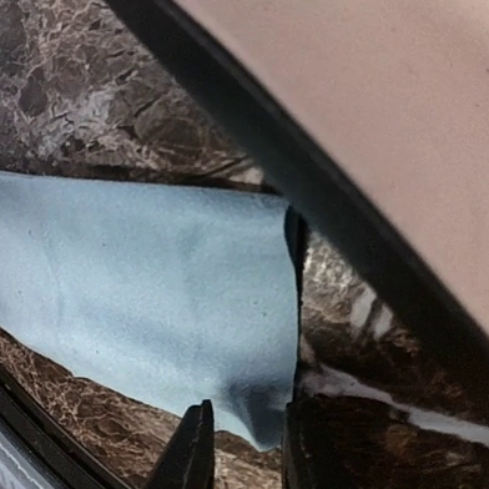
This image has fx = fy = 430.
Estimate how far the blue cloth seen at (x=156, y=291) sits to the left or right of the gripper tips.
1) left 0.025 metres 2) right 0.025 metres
1)
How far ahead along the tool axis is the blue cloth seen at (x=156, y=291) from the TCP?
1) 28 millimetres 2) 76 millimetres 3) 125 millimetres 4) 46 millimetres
1)
